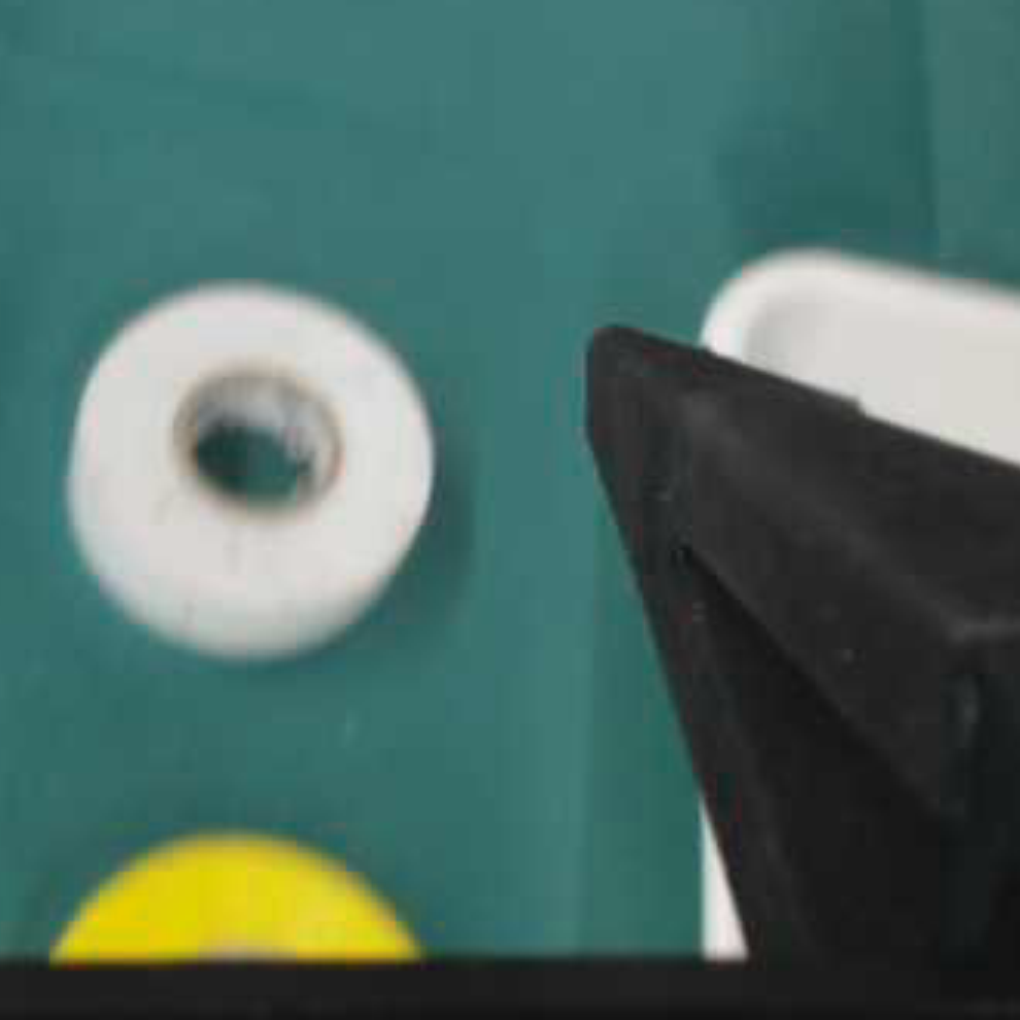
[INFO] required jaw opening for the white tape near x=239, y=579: 72 mm.
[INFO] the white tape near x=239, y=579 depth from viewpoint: 390 mm.
